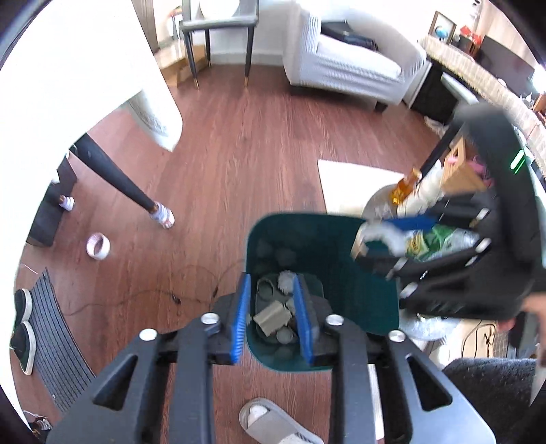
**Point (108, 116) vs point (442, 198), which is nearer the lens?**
Point (442, 198).

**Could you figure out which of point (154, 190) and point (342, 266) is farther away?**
Point (154, 190).

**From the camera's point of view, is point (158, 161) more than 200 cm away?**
No.

